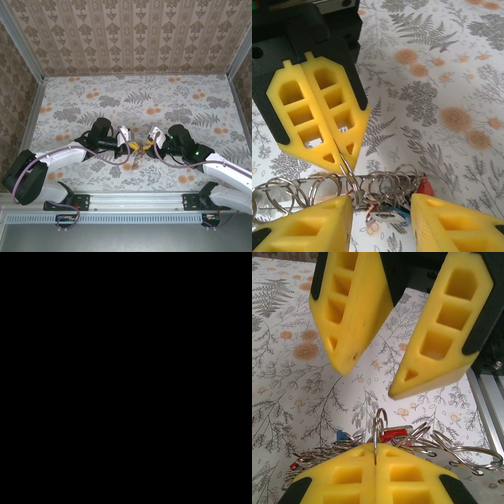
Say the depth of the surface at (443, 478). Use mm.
63 mm
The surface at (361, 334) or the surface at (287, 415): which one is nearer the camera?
the surface at (361, 334)
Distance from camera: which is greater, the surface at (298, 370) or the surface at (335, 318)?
the surface at (298, 370)
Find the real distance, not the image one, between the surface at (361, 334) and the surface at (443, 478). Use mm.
75 mm
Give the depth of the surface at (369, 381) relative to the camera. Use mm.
295 mm
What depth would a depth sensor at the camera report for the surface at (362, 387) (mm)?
287 mm
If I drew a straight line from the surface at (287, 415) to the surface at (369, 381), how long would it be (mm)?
118 mm
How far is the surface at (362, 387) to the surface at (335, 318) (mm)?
190 mm
